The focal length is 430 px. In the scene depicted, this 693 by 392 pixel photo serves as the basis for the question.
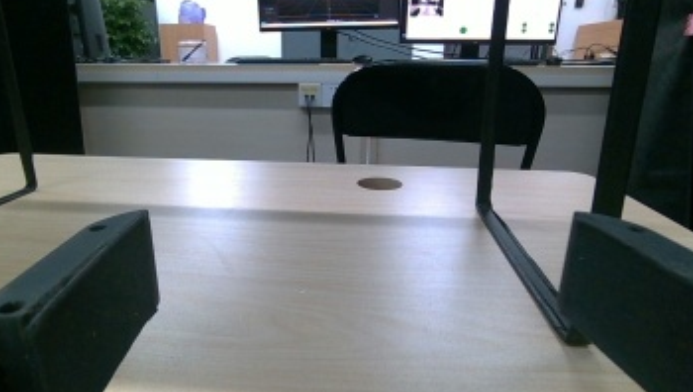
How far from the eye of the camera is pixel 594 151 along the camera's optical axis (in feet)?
5.091

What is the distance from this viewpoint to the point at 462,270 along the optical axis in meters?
0.292

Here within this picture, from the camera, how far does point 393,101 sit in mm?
910

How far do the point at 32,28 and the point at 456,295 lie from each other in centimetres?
149.4

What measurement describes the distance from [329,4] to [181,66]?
2.186 feet

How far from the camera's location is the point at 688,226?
3.906 ft

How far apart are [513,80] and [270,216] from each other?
633 millimetres

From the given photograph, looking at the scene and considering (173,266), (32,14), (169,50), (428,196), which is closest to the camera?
(173,266)

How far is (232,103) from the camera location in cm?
156.6

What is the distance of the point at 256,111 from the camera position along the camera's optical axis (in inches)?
61.77

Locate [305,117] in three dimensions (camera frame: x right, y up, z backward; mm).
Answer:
(-150, 285, -1564)

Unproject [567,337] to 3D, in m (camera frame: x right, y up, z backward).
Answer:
(0.110, -0.071, -0.220)

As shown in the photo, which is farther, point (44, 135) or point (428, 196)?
point (44, 135)

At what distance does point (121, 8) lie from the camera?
398.6 cm

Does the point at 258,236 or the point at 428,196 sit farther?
the point at 428,196

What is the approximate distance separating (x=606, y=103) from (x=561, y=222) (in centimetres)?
136.1

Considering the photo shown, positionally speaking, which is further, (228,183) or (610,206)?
(228,183)

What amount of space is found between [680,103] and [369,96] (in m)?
0.832

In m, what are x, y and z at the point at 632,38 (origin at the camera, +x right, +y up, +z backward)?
(0.113, 0.063, -0.178)

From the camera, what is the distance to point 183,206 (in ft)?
1.313

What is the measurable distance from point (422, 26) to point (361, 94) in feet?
3.140

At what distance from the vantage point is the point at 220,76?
1.526 m

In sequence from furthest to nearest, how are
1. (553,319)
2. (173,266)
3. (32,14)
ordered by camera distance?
(32,14), (173,266), (553,319)
